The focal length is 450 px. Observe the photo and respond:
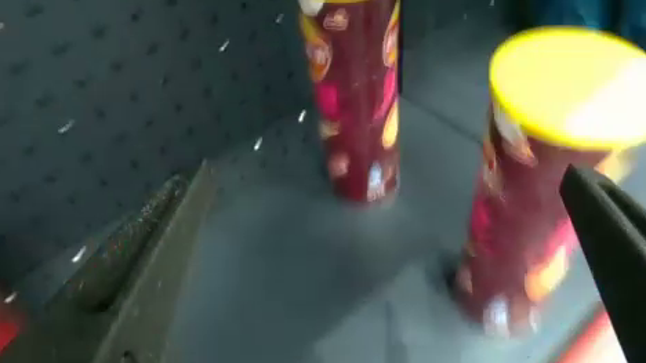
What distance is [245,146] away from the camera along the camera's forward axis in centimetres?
40.9

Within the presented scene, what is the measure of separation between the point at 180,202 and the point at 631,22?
0.471m

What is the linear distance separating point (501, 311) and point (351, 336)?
0.359ft

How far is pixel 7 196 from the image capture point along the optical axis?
29.7 centimetres

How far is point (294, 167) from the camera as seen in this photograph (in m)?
0.446

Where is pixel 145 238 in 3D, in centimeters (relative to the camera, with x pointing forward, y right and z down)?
(10.0, -3.9, 1.2)

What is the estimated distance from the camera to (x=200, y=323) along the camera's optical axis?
349 mm

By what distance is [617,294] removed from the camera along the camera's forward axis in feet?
0.310

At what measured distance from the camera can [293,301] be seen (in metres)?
0.353

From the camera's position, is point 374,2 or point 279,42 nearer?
point 374,2

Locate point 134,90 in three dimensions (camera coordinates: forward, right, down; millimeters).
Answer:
(314, -128, -61)

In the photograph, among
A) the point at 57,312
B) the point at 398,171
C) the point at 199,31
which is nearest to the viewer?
the point at 57,312

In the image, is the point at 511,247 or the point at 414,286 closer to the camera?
the point at 511,247

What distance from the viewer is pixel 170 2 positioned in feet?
0.980

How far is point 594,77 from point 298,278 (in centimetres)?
25.6

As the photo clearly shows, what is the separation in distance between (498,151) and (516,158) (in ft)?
0.035

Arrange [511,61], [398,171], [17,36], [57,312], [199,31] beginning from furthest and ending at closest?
[398,171] → [199,31] → [17,36] → [511,61] → [57,312]

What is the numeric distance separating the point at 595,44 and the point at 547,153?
6.4 cm

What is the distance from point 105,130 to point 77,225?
8.0cm

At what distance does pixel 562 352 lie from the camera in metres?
0.307

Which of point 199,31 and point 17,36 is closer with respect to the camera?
point 17,36

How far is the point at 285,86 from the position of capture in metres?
0.403

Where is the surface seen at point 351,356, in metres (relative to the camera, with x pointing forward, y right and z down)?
(0.319, 0.021, 0.127)
